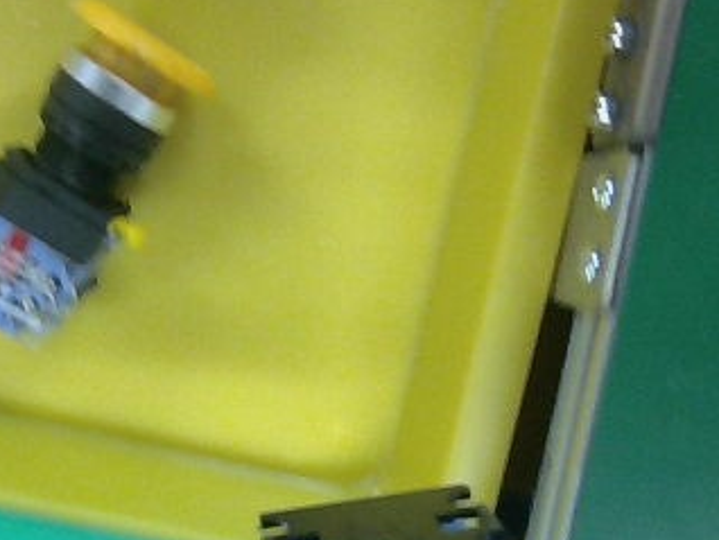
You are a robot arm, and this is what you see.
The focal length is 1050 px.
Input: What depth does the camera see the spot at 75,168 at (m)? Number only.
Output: 0.241
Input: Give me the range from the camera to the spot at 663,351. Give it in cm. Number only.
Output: 21.8
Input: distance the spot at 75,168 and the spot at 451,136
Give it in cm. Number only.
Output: 9.7
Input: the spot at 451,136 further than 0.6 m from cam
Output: No
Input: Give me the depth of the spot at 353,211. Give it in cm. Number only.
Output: 27.7
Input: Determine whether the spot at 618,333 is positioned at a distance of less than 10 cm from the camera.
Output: No
